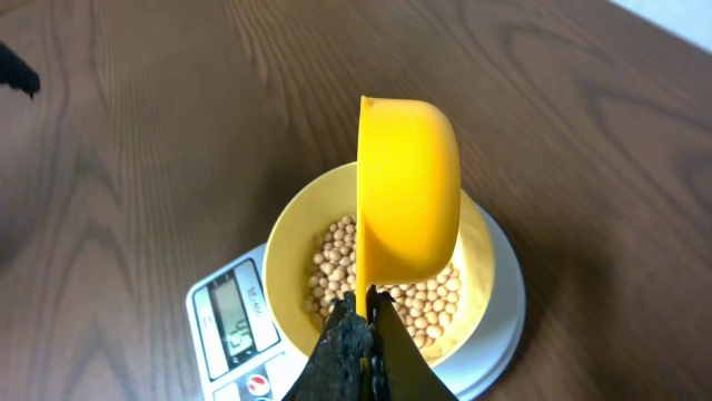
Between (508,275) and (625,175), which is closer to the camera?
(508,275)

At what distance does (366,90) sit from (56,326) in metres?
0.346

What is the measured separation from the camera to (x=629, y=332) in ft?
0.713

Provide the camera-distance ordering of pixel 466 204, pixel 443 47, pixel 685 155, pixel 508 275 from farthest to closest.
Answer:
pixel 443 47, pixel 685 155, pixel 508 275, pixel 466 204

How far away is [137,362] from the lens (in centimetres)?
26.8

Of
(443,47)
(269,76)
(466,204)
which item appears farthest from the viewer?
(269,76)

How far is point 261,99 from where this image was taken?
15.38 inches

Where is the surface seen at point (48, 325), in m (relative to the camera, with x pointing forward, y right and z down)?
(0.299, -0.255, 0.106)

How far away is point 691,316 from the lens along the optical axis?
21.5 centimetres

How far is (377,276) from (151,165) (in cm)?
35.3

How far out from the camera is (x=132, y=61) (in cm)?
48.2

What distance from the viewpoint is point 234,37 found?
0.464 meters

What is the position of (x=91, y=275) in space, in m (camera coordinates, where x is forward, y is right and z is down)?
(0.316, -0.231, 0.068)

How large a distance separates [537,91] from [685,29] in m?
0.142

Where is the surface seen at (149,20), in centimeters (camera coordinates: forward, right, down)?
(53.2, -30.2, -26.5)

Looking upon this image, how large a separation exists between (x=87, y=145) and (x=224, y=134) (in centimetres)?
17.5

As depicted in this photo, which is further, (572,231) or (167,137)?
(167,137)

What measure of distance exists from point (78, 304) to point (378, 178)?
1.093 ft

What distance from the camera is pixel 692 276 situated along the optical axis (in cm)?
22.6

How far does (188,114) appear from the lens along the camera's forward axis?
1.321 ft

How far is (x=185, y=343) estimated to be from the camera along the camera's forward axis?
0.880 feet

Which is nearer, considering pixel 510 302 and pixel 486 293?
pixel 486 293

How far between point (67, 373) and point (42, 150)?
282 millimetres
